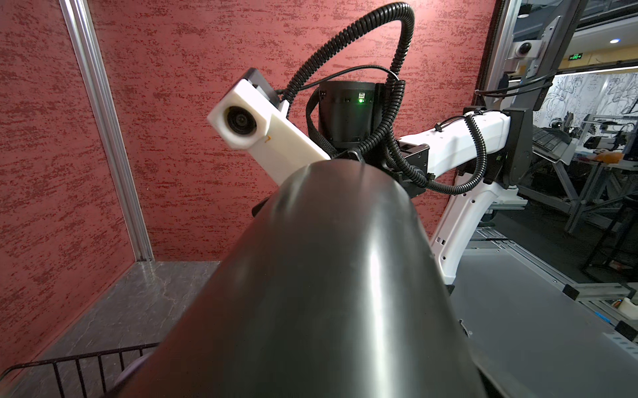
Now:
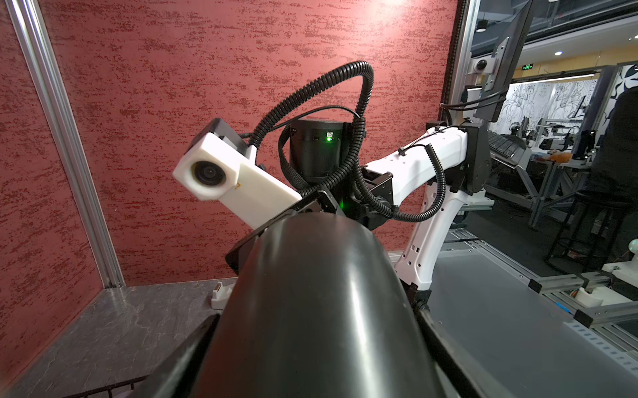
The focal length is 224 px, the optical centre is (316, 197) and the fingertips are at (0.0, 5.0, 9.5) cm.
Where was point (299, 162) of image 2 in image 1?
[328, 128]
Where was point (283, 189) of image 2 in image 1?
[311, 146]
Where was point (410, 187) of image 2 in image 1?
[444, 165]
